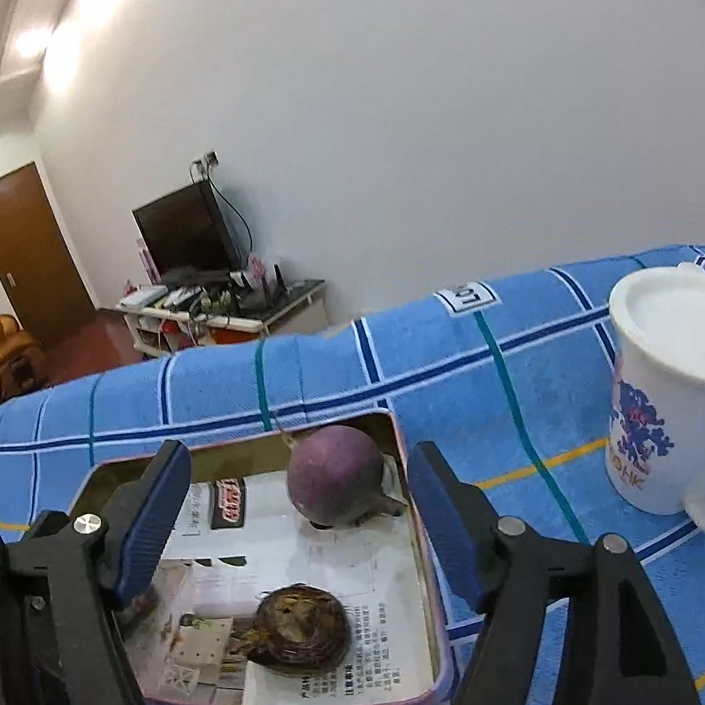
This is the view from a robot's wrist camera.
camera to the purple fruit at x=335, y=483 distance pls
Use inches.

6.6 in

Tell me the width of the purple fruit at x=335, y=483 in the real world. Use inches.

1.9 in

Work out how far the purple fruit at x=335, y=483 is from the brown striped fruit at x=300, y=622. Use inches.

2.6 in

